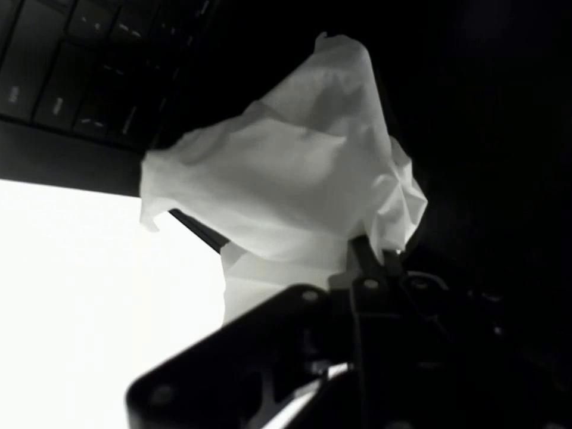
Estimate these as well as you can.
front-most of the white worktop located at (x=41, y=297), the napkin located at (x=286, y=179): napkin
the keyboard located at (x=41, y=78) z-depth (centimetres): 17.8
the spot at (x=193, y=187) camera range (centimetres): 16.9
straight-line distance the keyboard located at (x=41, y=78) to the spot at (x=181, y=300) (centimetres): 19.0
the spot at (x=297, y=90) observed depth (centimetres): 17.5
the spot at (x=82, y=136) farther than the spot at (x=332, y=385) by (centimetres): 11.3
